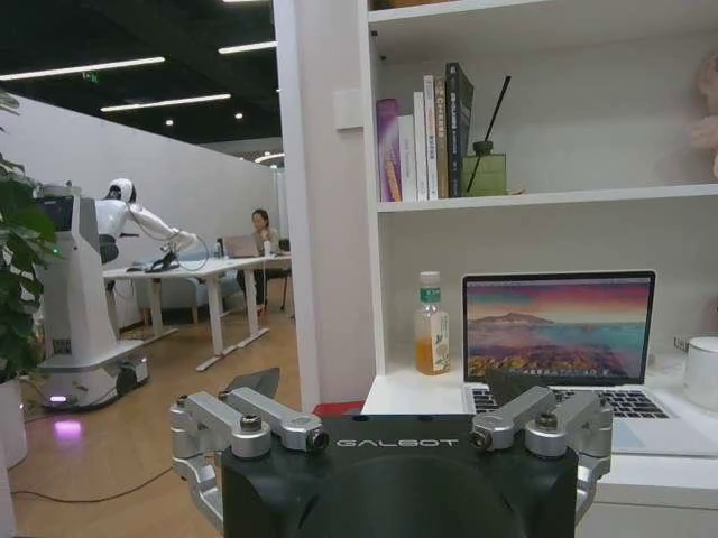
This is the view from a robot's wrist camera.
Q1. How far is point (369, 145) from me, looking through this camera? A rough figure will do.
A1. About 0.8 metres

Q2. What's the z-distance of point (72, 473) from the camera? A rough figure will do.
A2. About 1.9 metres

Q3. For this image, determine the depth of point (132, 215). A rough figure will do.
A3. About 2.8 metres

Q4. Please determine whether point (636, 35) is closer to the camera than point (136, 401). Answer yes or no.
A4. Yes

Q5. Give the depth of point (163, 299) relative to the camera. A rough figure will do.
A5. About 4.4 metres

